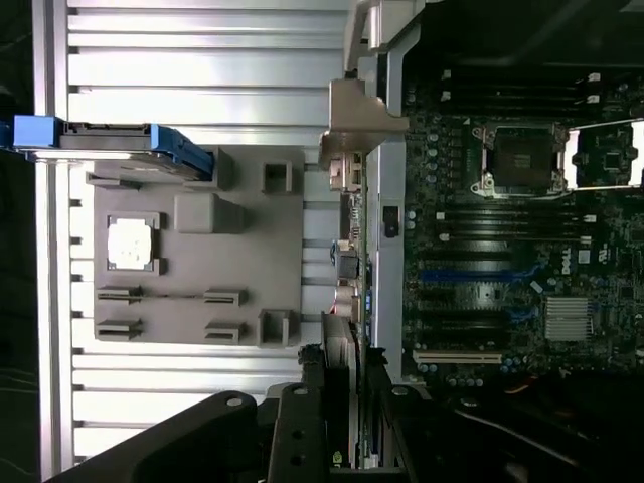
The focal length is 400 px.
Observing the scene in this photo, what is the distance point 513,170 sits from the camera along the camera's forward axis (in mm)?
391

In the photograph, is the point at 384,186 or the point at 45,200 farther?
the point at 45,200

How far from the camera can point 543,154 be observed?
1.280ft

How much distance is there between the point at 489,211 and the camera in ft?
1.290

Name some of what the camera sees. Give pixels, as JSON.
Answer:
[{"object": "gpu", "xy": [347, 253]}]

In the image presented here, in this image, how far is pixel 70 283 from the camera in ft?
1.377

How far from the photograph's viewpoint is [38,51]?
0.411 m

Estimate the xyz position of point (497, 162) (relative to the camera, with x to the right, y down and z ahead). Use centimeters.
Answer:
(17.5, -8.3, 39.0)

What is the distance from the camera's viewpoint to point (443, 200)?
0.393m

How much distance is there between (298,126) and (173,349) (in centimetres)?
27.1

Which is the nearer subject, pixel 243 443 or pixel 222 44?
pixel 243 443

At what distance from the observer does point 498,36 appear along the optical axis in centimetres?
33.7

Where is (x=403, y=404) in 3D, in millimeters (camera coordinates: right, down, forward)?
(22, 41, 104)

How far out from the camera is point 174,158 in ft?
0.921

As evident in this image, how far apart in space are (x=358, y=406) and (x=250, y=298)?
11.57 inches

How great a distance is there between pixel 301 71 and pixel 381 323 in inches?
11.23

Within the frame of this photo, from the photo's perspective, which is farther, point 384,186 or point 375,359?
point 384,186

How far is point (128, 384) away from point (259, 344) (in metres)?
0.166
